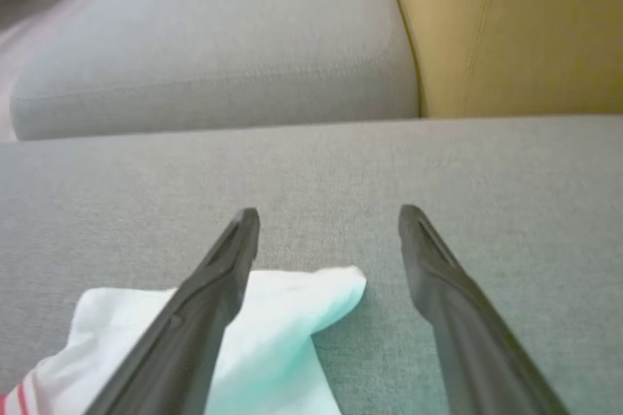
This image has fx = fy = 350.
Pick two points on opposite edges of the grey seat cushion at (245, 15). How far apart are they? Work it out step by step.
Actual size ~ 48.4 cm
Opposite edges: (65, 26), (398, 7)
Size in the image = sqrt((398 - 65)**2 + (26 - 7)**2) = 334 px
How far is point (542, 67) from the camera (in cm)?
33.1
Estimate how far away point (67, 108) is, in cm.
43.0
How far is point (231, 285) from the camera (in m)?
0.083
